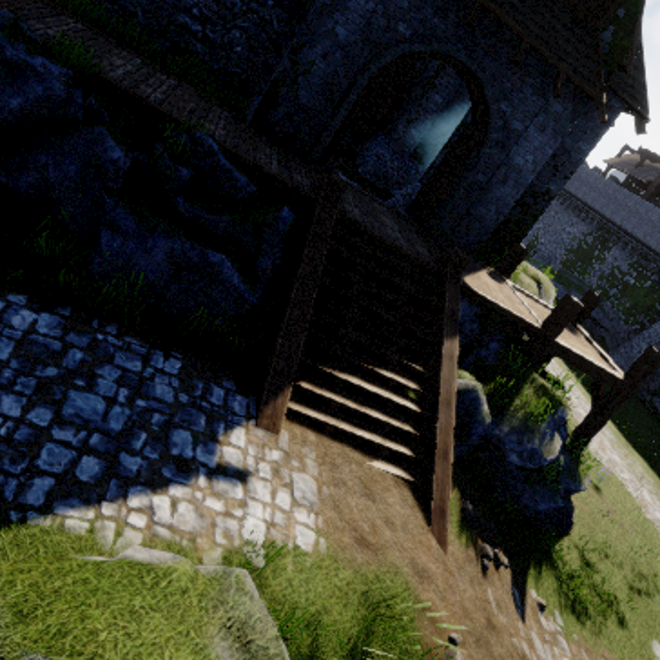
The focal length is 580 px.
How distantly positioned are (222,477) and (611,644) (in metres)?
9.93

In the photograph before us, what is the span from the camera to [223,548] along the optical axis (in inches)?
247

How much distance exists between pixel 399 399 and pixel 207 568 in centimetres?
467

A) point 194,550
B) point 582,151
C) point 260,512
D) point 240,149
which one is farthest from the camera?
point 582,151

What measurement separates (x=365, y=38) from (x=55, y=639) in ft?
36.5

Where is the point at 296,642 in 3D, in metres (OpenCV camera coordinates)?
(-0.27, 2.96, 6.08)

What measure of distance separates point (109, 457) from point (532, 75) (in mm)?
11355

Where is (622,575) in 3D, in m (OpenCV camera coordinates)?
(7.48, 6.15, 14.68)

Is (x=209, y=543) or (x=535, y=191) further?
(x=535, y=191)

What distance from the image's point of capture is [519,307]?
1325 centimetres

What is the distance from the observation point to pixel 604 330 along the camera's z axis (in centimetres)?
3660

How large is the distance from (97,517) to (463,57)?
10.7 meters

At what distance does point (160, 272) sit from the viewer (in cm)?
848

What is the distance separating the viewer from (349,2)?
36.4 ft

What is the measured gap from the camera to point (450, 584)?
8442 millimetres

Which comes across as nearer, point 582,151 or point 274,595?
point 274,595

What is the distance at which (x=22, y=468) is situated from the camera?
5785 millimetres

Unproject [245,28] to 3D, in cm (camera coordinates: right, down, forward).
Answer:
(-201, -739, 1371)

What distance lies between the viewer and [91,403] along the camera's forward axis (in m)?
6.81

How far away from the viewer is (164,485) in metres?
6.48

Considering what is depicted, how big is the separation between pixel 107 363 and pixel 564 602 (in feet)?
34.1

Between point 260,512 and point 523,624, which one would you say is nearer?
point 260,512

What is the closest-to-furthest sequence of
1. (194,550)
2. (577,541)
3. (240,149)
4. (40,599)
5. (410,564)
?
(40,599) → (194,550) → (410,564) → (240,149) → (577,541)
